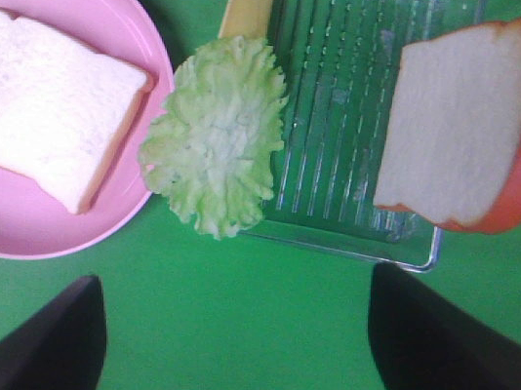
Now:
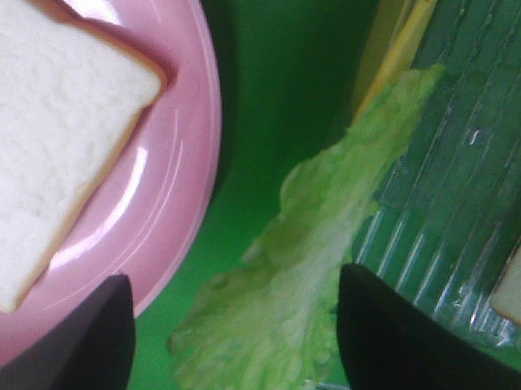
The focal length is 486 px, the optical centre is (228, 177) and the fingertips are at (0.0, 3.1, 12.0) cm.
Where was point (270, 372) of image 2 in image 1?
[204, 205]
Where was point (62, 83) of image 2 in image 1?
[99, 81]
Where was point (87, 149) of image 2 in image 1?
[112, 114]
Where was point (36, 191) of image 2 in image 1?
[88, 139]
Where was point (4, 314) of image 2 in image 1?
[72, 215]
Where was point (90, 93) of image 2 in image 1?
[112, 85]
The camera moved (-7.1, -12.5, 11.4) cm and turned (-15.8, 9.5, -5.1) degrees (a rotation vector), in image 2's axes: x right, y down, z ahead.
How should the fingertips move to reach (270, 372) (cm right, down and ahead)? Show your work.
Match in image 1: (204, 205)
Lens distortion: small
With the camera's turn undone = (204, 205) rotated by (15.8, -9.5, 5.1) degrees = (123, 62)
Parallax in y = 62 - 372 = -310 px
Pixels from centre = 62 - 177 = -115 px
Depth = (focal length × move down - pixels from centre × move ahead) / parallax = (486 × (-12.5) - (-115) × 11.4) / (-310) = (-6075 - (-1311)) / (-310) = -4764 / (-310) = 15.4 cm
Right of the camera = (x - centre x) × depth / focal length = (270 - 228) × 15.4 / 486 = 1.3 cm
Down from the camera = (y - centre y) × depth / focal length = (372 - 177) × 15.4 / 486 = 6.2 cm
Offset = (right, down, depth) - fingertips = (1.3, 6.2, 15.4) - (0.0, 3.1, 12.0) = (1.3, 3.1, 3.4) cm
If I closed now, would that point be between the fingertips? no
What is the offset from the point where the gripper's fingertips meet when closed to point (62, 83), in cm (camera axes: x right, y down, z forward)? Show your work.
Match in image 1: (99, 81)
Lens distortion: small
With the camera's turn undone = (99, 81) rotated by (15.8, -9.5, 5.1) degrees = (5, -100)
Parallax in y = -100 - 83 = -183 px
Pixels from centre = -100 - 177 = -277 px
Depth = (focal length × move down - pixels from centre × move ahead) / parallax = (486 × (-12.5) - (-277) × 11.4) / (-183) = (-6075 - (-3157.8)) / (-183) = -2917.2 / (-183) = 15.9 cm
Right of the camera = (x - centre x) × depth / focal length = (62 - 228) × 15.9 / 486 = -5.4 cm
Down from the camera = (y - centre y) × depth / focal length = (83 - 177) × 15.9 / 486 = -3.1 cm
Offset = (right, down, depth) - fingertips = (-5.4, -3.1, 15.9) - (0.0, 3.1, 12.0) = (-5.4, -6.2, 3.9) cm
If I closed now, would that point be between the fingertips? no
